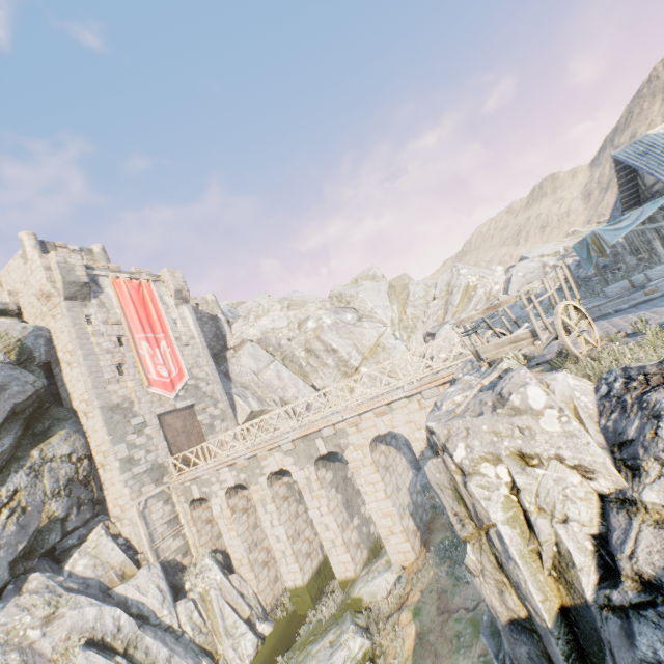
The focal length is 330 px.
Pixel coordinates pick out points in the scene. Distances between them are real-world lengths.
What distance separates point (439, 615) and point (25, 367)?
21982 mm

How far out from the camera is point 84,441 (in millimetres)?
18250

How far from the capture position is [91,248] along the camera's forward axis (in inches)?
1097

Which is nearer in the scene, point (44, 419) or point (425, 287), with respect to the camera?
point (44, 419)

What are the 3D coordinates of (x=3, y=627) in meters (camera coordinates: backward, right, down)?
(-11.80, -11.68, 10.50)

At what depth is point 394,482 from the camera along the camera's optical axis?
15195mm

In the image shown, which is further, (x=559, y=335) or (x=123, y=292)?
(x=123, y=292)

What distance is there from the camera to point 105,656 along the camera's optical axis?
12.2m

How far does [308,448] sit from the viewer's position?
15617 mm

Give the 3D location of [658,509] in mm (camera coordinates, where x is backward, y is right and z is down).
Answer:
(-2842, 2793, 1523)

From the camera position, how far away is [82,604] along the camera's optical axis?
13.1 meters

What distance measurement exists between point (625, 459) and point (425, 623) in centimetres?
1087

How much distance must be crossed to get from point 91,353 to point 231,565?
48.9 ft

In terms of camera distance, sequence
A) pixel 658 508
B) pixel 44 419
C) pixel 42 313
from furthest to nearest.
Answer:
pixel 42 313, pixel 44 419, pixel 658 508

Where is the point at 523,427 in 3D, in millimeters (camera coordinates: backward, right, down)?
(-4055, 2338, 1172)

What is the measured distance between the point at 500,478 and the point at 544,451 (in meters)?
0.66

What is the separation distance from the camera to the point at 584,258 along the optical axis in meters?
18.2

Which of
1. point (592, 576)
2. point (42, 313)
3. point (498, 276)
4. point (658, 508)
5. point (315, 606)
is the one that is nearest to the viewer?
point (658, 508)

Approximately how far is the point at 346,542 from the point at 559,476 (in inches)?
564

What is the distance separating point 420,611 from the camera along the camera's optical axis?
1106 cm

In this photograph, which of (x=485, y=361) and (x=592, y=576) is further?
(x=485, y=361)

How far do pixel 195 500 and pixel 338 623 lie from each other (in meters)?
10.6

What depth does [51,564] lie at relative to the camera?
15.0 meters
